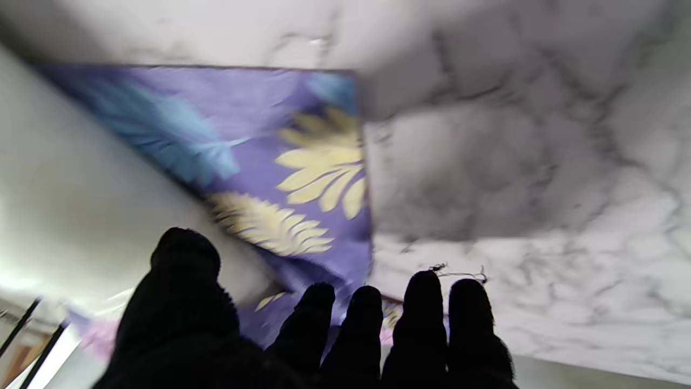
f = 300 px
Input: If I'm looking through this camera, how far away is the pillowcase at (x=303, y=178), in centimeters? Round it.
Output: 16 centimeters.
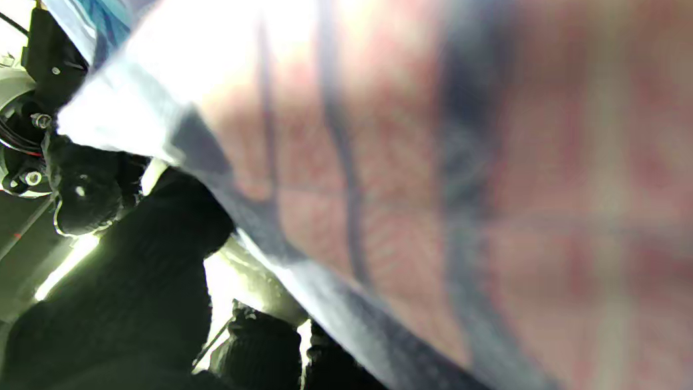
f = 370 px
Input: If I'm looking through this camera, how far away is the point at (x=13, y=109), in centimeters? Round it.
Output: 21 centimeters.
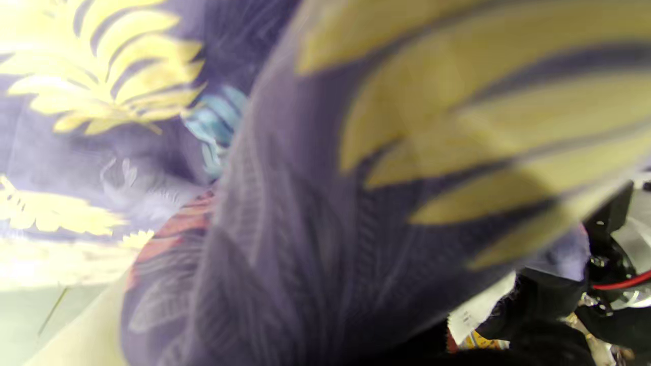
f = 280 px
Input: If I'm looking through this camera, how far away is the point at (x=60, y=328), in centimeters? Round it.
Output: 46 centimeters.
